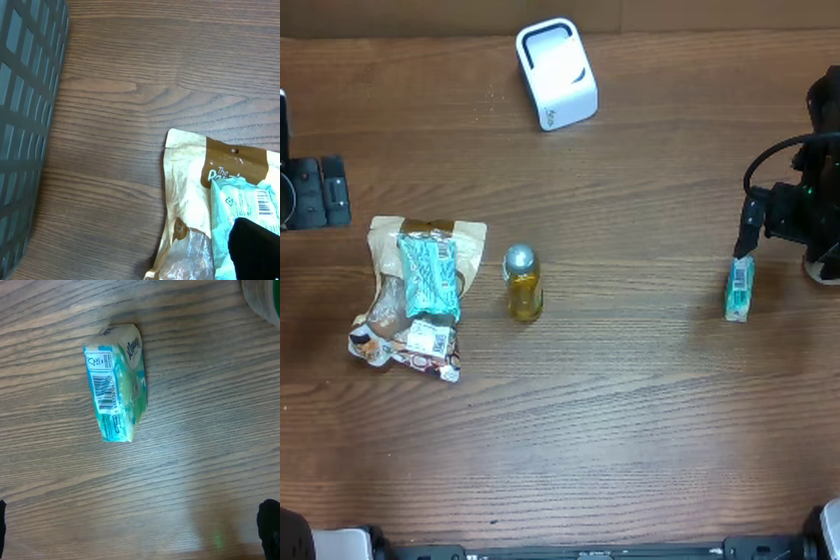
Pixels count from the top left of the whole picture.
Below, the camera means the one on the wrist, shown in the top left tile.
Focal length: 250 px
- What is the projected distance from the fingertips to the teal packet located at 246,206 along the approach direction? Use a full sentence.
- The approach-axis offset between the TCP and the teal packet located at 246,206 is 12.1 cm.
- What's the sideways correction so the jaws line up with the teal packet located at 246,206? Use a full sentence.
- The lateral shift required before the jaws line up with the teal packet located at 246,206 is 14.0 cm right.
